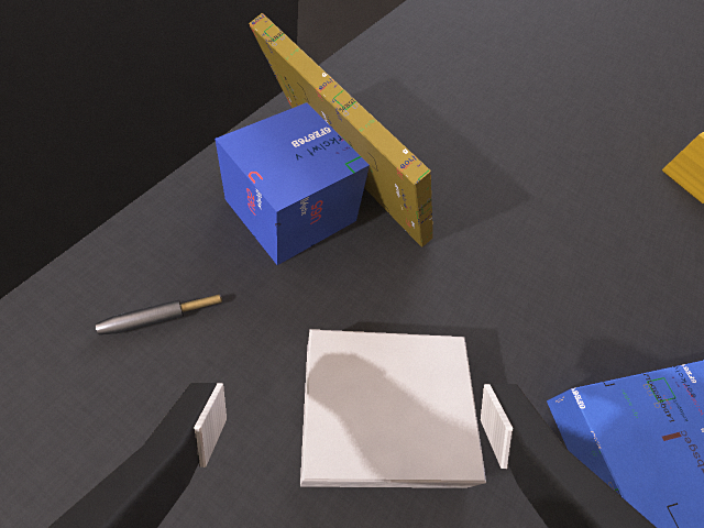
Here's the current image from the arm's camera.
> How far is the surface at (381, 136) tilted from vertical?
Approximately 66 degrees.
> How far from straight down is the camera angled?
Approximately 33 degrees.
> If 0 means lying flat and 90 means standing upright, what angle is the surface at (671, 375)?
Approximately 0 degrees.
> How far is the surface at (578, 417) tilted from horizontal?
Approximately 89 degrees.
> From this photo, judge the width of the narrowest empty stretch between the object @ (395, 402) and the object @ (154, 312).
Approximately 1.8 inches.
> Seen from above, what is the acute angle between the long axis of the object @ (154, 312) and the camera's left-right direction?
Approximately 21 degrees.
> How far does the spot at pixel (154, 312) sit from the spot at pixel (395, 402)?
Approximately 4.3 inches.
